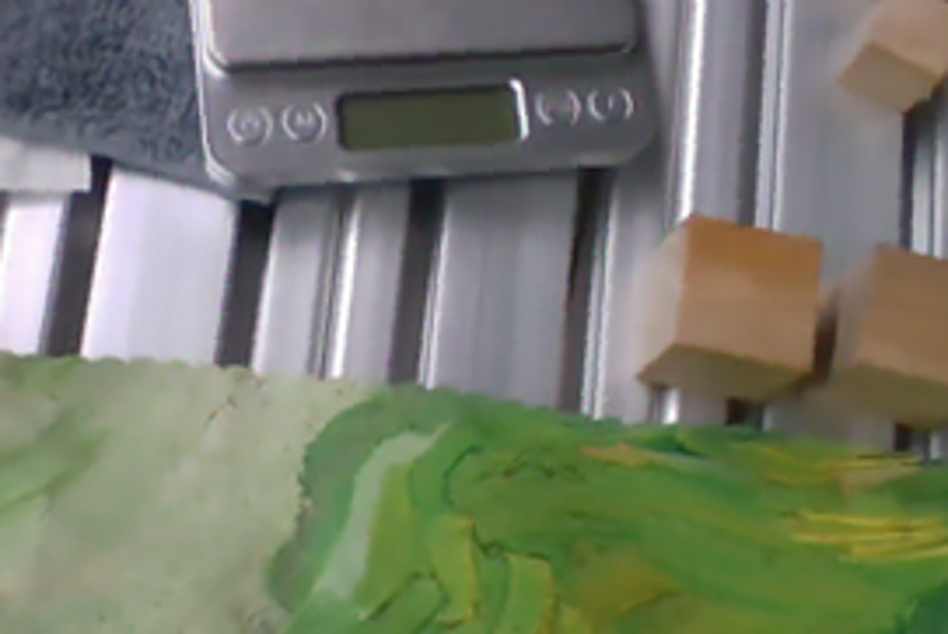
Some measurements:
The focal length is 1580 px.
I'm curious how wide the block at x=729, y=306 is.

Somewhere near 38 mm.

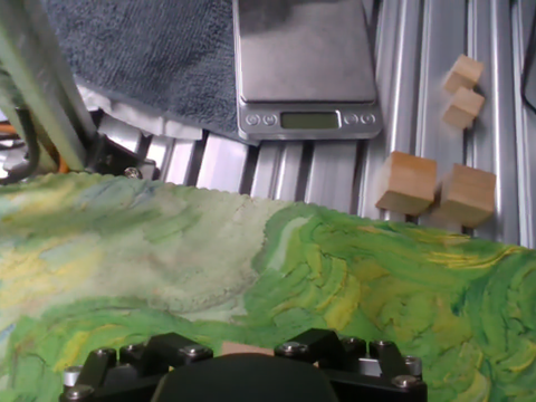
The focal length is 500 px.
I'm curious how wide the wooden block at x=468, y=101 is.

Somewhere near 21 mm.

